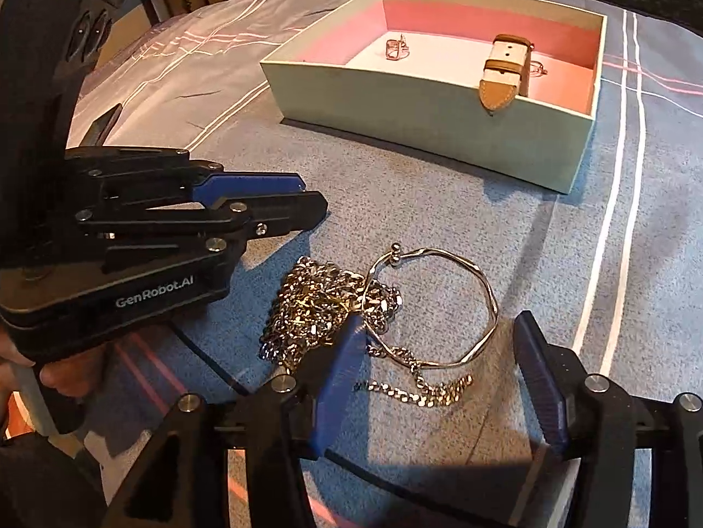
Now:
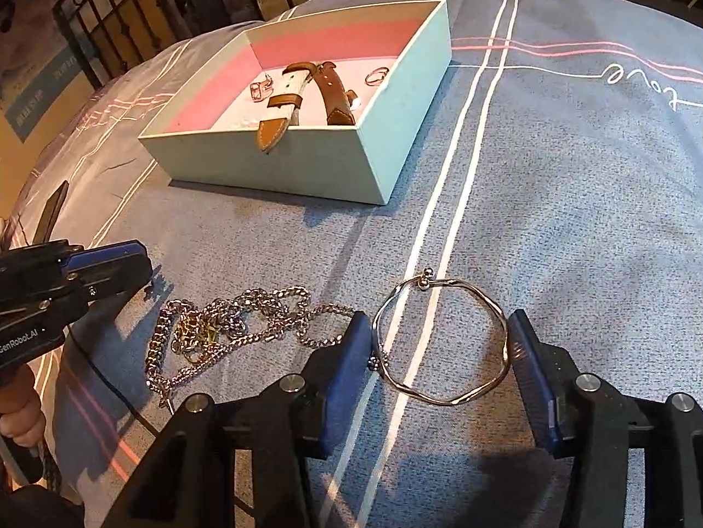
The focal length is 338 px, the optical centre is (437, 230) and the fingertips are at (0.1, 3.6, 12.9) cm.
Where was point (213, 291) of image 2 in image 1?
[370, 249]
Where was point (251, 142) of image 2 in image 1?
[466, 98]
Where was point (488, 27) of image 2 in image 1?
[619, 48]
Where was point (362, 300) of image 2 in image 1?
[559, 278]
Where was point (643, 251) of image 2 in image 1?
out of view
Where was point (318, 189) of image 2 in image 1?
[501, 163]
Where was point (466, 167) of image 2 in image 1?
[633, 175]
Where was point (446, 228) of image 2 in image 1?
[624, 224]
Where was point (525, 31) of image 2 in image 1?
[649, 60]
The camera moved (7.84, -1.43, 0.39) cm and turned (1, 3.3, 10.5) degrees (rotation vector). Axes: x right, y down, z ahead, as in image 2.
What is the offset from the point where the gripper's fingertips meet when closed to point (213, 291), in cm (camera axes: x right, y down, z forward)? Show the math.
Same point in image 1: (370, 249)
Lens distortion: too large to triangulate
Depth ~ 14.3 cm
Right of the camera ~ -11.4 cm
Down from the camera ~ 3.1 cm
Offset = (right, down, depth) - fingertips = (-11.4, 3.1, 14.3) - (0.1, 3.6, 12.9) = (-11.5, -0.5, 1.4) cm
Is that point where the fingertips would close? no
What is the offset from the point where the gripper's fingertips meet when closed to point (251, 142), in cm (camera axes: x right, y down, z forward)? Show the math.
Same point in image 1: (466, 98)
Lens distortion: too large to triangulate
Depth ~ 14.3 cm
Right of the camera ~ -9.0 cm
Down from the camera ~ -4.3 cm
Offset = (right, down, depth) - fingertips = (-9.0, -4.3, 14.3) - (0.1, 3.6, 12.9) = (-9.1, -7.9, 1.4) cm
Is that point where the fingertips would close? no
